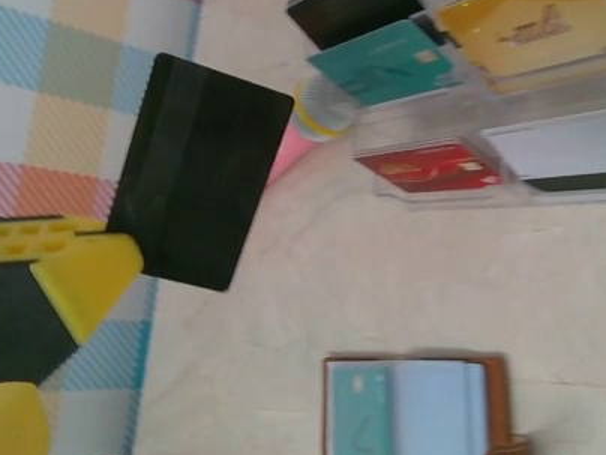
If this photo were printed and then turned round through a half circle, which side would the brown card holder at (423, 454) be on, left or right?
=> Left
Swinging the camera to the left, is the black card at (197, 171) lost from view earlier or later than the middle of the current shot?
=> Later
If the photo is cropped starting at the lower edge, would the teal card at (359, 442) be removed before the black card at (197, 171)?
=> Yes
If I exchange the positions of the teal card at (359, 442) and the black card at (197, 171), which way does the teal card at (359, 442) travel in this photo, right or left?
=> Left
